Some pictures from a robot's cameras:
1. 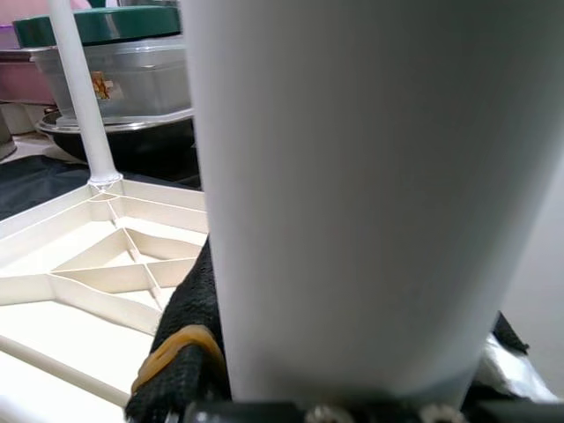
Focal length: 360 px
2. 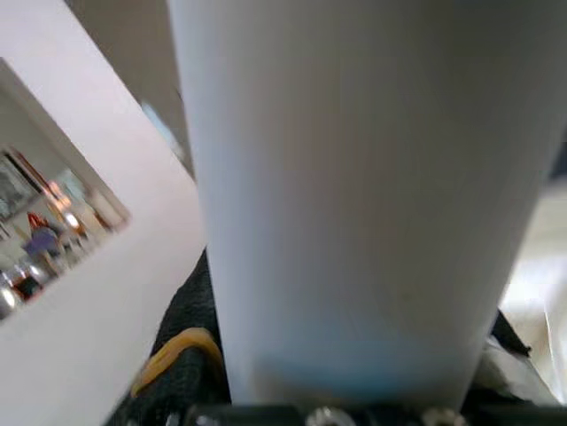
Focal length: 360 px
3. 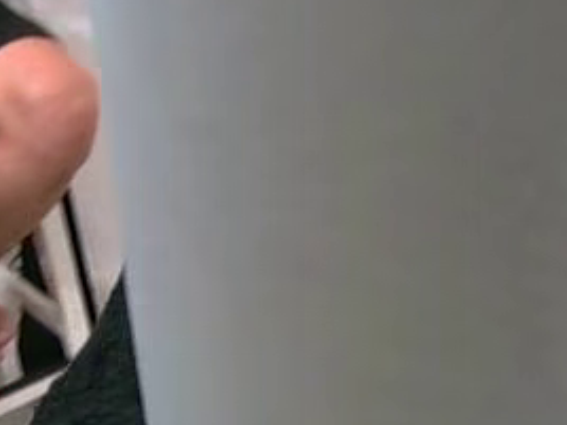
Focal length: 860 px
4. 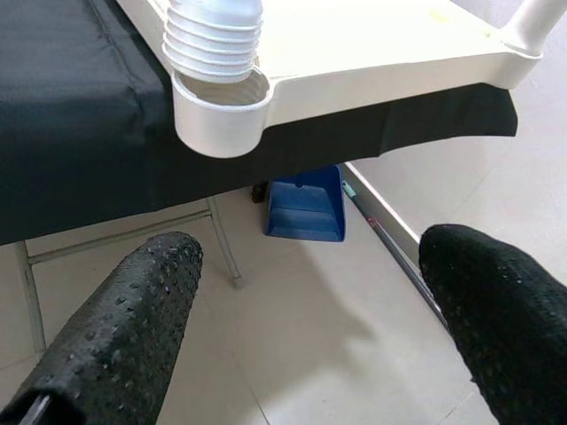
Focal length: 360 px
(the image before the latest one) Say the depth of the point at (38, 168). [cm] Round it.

95 centimetres.

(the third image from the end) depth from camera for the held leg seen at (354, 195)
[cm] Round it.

5 centimetres.

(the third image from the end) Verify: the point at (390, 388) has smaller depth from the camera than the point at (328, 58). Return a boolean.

False

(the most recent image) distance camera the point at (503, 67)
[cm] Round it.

38 centimetres.

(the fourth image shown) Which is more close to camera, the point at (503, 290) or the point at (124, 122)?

The point at (503, 290).

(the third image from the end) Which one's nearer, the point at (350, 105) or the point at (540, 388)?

The point at (350, 105).

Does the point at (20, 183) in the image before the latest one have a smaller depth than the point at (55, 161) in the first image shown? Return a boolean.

False

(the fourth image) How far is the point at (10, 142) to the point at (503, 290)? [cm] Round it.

23 centimetres.

